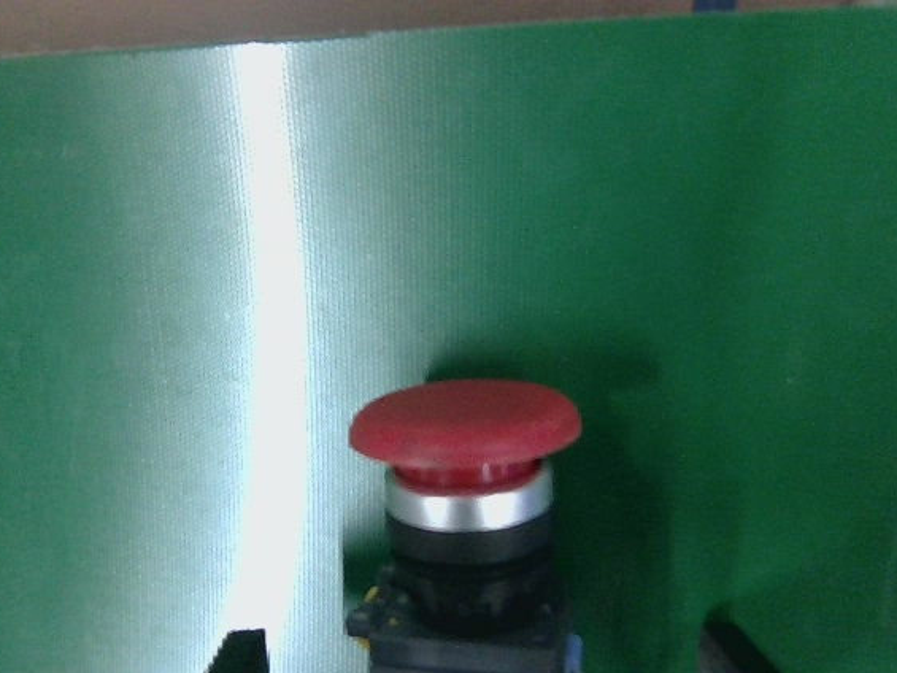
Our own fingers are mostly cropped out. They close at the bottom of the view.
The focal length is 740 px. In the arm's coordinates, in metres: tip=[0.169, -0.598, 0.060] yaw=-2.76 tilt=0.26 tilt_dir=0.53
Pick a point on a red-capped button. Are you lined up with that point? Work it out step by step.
Red-capped button: at (469, 435)
Where the gripper would land: (478, 646)
Error right in the picture: about 0.006 m
Error up in the picture: about 0.055 m
Picture right, in the arm's axes = (cos(yaw), sin(yaw)) = (cos(-2.76), sin(-2.76)) = (-0.928, -0.372)
Picture up, in the arm's axes = (-sin(yaw), cos(yaw)) = (0.372, -0.928)
Move = error right * picture right + error up * picture up = 0.006 * (-0.928, -0.372) + 0.055 * (0.372, -0.928) = (0.015, -0.053) m
Goal = tip + move = (0.169, -0.598) + (0.015, -0.053) = (0.184, -0.651) m
Length of the move = sqrt(0.015^2 + (-0.053)^2) = 0.055 m
Lined up (within 0.02 m)? 0.055 >= 0.02, so no
